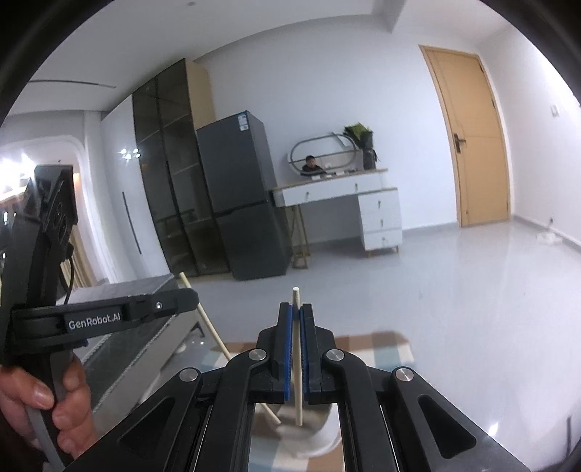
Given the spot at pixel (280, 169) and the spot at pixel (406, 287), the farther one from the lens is the spot at pixel (280, 169).
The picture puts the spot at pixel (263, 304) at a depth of 151 cm.
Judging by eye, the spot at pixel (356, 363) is 7 cm from the camera.
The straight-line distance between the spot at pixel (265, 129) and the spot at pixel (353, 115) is 85 cm.
